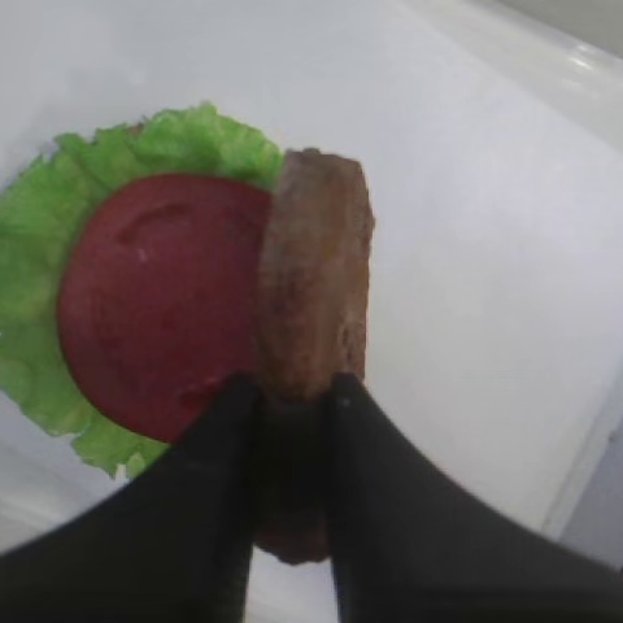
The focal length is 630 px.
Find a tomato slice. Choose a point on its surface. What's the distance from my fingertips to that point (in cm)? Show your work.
Where the fingertips would meet: pixel (293, 421), depth ≈ 12.2 cm
Tomato slice: pixel (155, 308), depth ≈ 19.1 cm
Ahead = object depth − fingertip depth = 19.1 − 12.2 = 6.9 cm
Right of the fingertips ≈ -4.2 cm
Down from the fingertips ≈ -2.0 cm
Total distance = √(ahead² + right² + down²) = √(6.9² + (-4.2)² + (-2.0)²) = 8.3 cm
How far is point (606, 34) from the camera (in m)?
0.21
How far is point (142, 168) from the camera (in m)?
0.19
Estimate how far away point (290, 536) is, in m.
0.12
